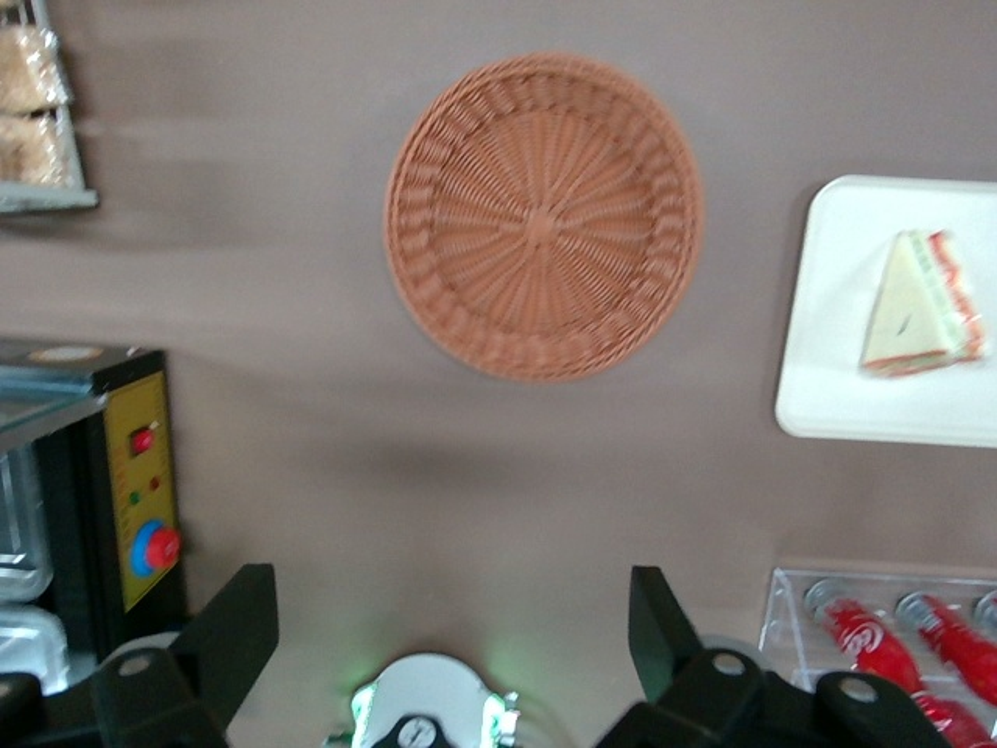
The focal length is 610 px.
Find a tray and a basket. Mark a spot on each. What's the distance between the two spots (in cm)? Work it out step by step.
Tray: pixel (849, 312), depth: about 62.1 cm
Basket: pixel (544, 215), depth: about 59.2 cm
Offset across the image: about 33.1 cm
Depth offset = 62.1 - 59.2 = 2.9 cm
Total distance = sqrt(offset across the image^2 + depth offset^2) = sqrt(33.1^2 + 2.9^2) = 33.2 cm
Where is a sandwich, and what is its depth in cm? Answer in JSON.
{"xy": [923, 304], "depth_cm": 56.6}
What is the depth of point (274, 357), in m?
0.654
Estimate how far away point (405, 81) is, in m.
0.580
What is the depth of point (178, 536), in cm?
71.4
